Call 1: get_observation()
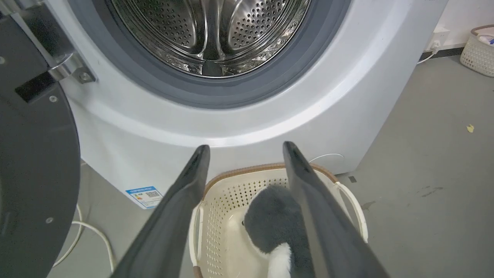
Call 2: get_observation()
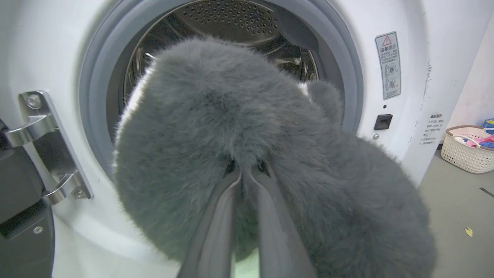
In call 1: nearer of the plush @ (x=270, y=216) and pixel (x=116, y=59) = Pixel (x=116, y=59).
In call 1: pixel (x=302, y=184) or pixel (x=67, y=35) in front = Pixel (x=302, y=184).
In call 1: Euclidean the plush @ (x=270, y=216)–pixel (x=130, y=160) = 11.7 inches.
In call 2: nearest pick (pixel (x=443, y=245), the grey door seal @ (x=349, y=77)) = The grey door seal @ (x=349, y=77).
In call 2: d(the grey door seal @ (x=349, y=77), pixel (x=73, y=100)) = 11.9 inches.
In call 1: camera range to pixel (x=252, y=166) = 16.9 inches.
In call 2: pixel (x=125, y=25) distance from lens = 6.6 inches.
